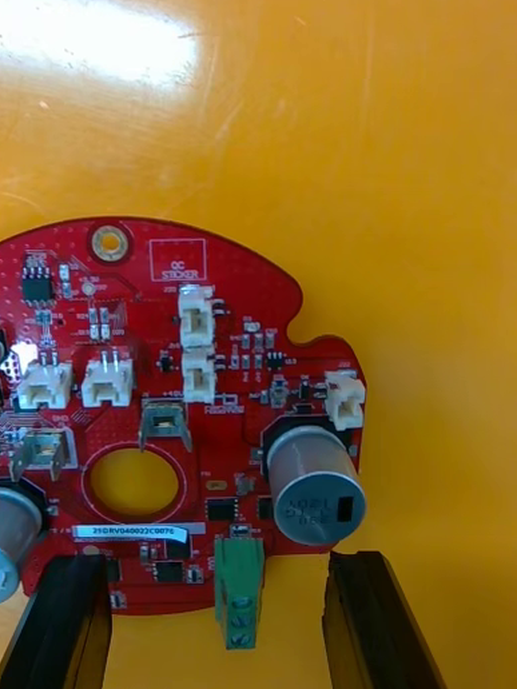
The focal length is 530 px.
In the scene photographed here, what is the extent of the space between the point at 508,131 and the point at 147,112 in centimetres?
7.0

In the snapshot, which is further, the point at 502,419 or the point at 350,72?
the point at 502,419

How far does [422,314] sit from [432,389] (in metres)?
0.02

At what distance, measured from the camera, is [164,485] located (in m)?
0.11

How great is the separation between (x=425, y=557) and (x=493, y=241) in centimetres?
7.3

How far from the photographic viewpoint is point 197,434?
0.339ft

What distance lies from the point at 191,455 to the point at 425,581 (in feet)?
0.22

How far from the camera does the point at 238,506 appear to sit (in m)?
0.11

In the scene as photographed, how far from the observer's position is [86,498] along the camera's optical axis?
0.350 ft

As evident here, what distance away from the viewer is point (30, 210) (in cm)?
9.8

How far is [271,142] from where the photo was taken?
0.10 metres

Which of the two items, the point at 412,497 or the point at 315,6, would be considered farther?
the point at 412,497

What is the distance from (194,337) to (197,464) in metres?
0.03

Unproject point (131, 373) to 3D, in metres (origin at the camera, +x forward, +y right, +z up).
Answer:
(0.093, -0.023, -0.005)

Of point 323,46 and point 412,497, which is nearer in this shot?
point 323,46

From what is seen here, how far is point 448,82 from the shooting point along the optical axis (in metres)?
0.10

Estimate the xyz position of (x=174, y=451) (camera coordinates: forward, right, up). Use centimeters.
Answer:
(10.4, -1.7, -2.1)

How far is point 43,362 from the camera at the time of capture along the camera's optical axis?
9.4 cm

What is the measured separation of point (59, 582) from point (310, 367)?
0.192 ft

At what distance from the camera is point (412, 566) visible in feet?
0.41

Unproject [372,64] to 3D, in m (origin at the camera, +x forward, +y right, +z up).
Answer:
(0.097, 0.021, 0.053)
